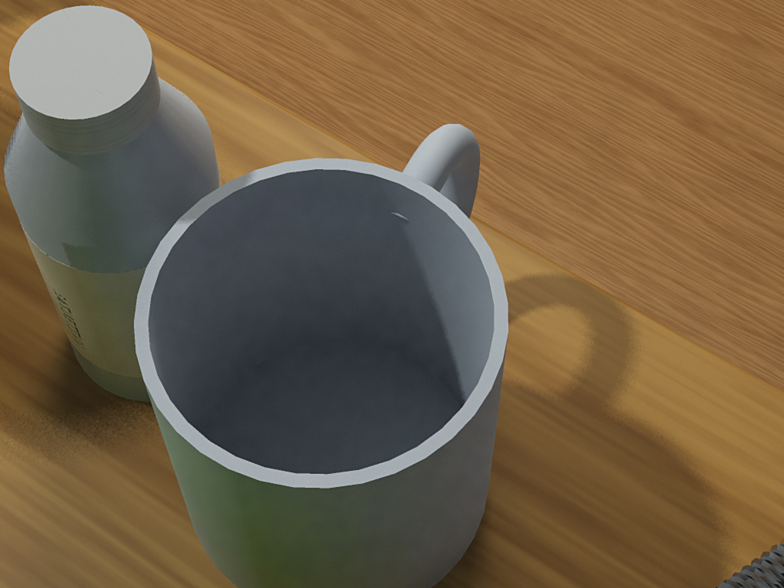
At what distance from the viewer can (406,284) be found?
1.250 feet

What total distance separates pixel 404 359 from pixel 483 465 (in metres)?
0.066

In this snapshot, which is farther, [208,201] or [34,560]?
[34,560]

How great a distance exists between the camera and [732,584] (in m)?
0.368

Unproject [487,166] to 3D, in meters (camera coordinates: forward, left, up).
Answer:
(1.221, -0.076, 0.101)

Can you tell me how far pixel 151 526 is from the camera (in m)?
0.397

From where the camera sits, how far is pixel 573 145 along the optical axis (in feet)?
4.037

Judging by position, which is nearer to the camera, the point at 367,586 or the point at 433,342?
the point at 367,586

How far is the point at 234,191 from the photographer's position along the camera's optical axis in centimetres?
34.3

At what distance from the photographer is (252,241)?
0.363m

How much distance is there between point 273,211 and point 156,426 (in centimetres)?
8.5

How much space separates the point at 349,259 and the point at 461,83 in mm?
899

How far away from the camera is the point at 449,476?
1.086ft

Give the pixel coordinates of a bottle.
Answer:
[101, 175]

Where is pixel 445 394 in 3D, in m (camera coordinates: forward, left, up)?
(0.410, -0.014, -0.027)

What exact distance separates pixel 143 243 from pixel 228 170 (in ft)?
0.354

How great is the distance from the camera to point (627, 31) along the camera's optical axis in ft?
4.220

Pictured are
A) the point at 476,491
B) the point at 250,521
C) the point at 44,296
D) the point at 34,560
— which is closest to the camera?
the point at 250,521
